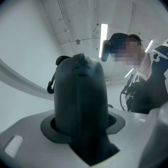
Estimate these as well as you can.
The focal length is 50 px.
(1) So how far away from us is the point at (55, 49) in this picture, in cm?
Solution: Maybe 117.1cm.
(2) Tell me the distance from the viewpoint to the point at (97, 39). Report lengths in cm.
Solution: Close to 137.4cm.
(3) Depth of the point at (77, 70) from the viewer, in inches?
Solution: It's roughly 2.4in from the lens.
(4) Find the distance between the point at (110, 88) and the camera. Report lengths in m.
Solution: Estimated at 3.895m.
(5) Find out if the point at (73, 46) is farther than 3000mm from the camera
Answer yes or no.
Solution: No
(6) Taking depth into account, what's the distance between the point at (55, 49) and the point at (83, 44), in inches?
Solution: Estimated: 40.3in.
